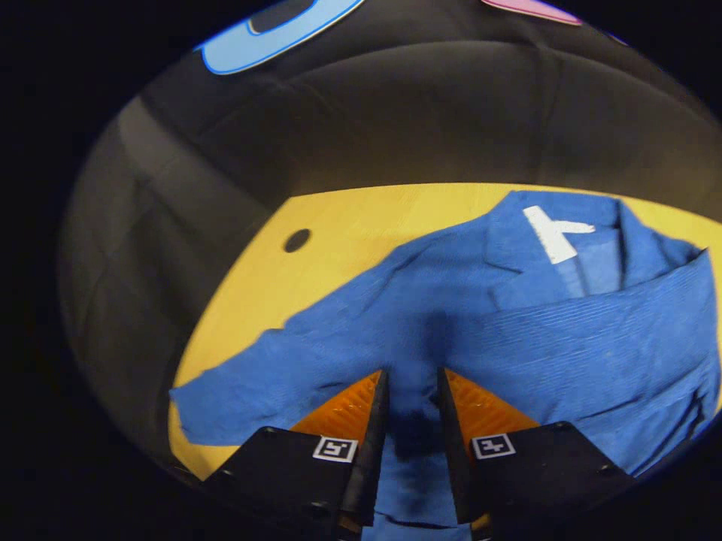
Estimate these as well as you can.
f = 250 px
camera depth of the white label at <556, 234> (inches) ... 8.8
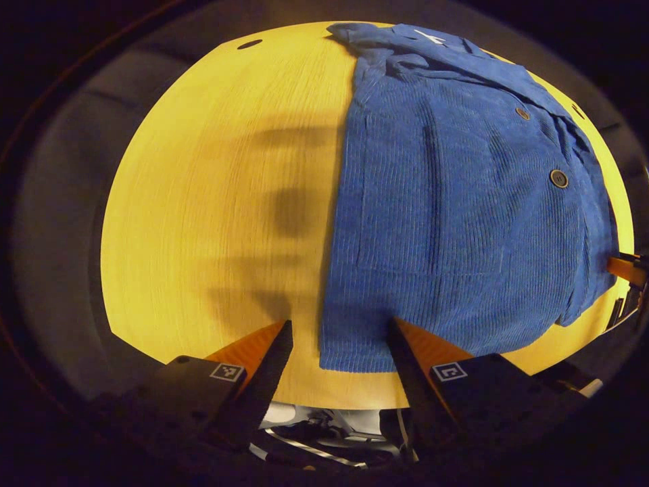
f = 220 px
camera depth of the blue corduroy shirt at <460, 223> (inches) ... 5.5
